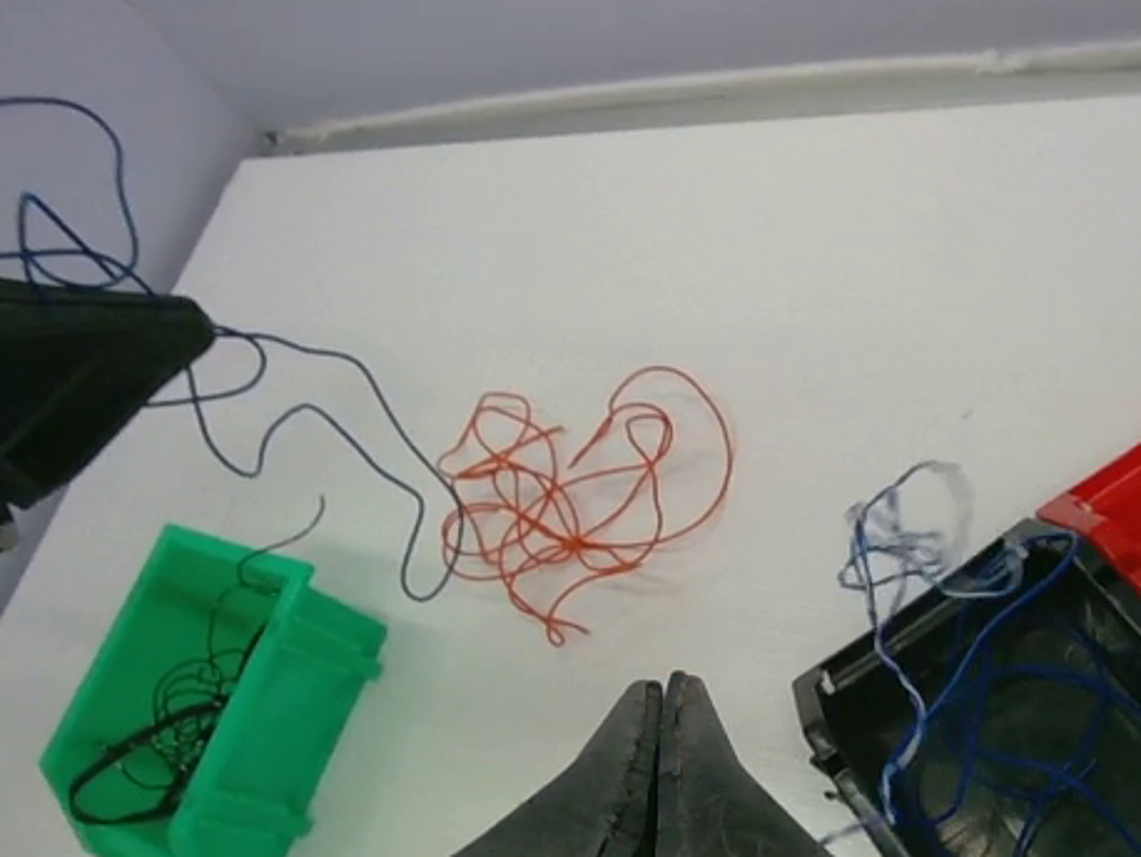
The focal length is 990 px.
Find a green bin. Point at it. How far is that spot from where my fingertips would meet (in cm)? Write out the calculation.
Where the fingertips would meet: pixel (667, 700), depth ≈ 14.9 cm
Green bin: pixel (240, 815), depth ≈ 47.3 cm
Ahead = object depth − fingertip depth = 47.3 − 14.9 = 32.4 cm
Right of the fingertips ≈ -21.8 cm
Down from the fingertips ≈ 9.9 cm
Distance = √(ahead² + right² + down²) = √(32.4² + (-21.8)² + 9.9²) = 40.3 cm
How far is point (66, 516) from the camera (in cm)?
71.2
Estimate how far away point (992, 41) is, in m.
0.546
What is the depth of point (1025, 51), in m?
0.541
